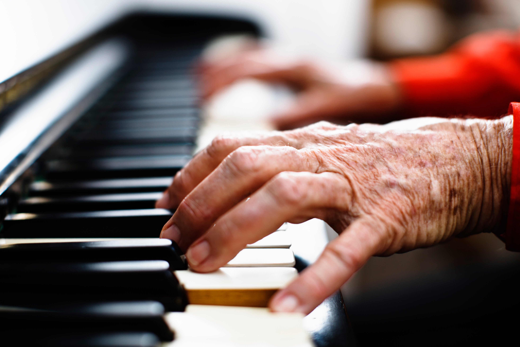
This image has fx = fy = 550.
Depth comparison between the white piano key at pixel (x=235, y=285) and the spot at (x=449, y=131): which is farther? The spot at (x=449, y=131).
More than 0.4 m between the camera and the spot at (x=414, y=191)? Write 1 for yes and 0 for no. 0
